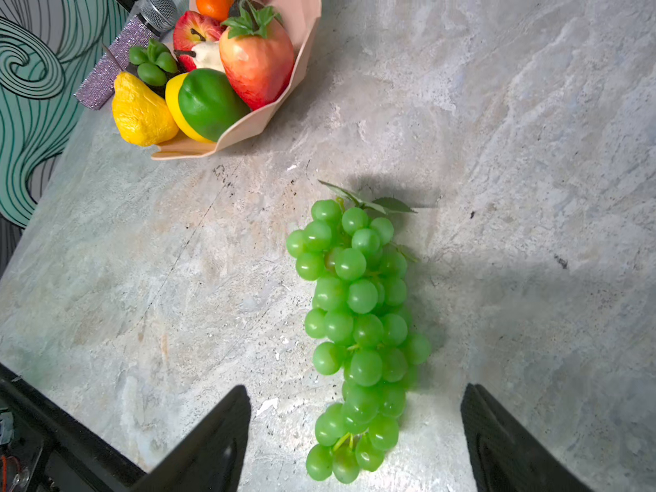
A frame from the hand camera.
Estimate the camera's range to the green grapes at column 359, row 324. 15.6 cm
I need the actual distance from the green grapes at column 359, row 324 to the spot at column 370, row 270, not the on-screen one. 3.8 cm
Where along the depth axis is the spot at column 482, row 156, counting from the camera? 19.8 cm
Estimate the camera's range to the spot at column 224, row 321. 27.4 cm
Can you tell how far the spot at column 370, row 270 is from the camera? 18.1 cm
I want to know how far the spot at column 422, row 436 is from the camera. 16.8 cm
